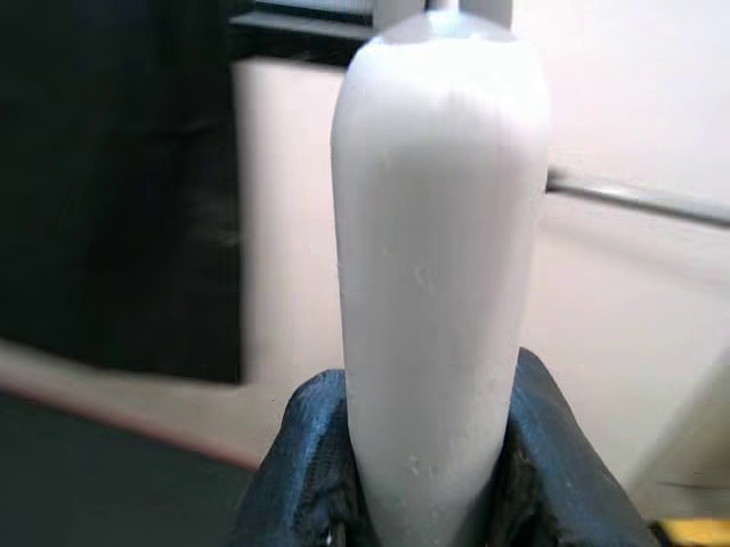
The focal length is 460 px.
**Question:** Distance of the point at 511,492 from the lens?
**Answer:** The camera is 62 mm from the point at 511,492.

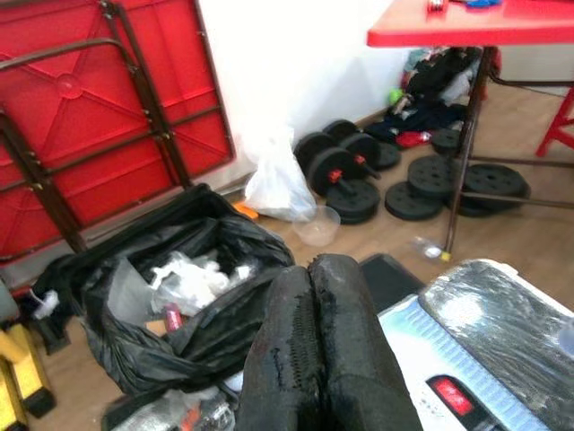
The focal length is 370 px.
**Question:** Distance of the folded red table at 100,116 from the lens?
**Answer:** The camera is 1052 mm from the folded red table at 100,116.

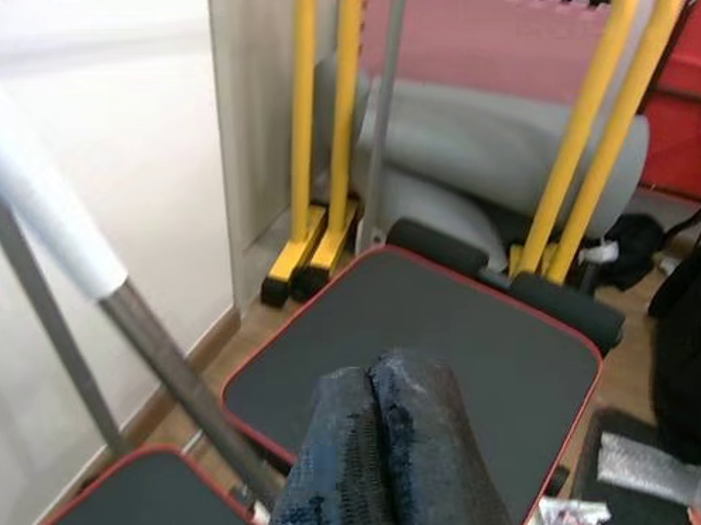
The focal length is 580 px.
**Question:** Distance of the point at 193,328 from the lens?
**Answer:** The camera is 1035 mm from the point at 193,328.

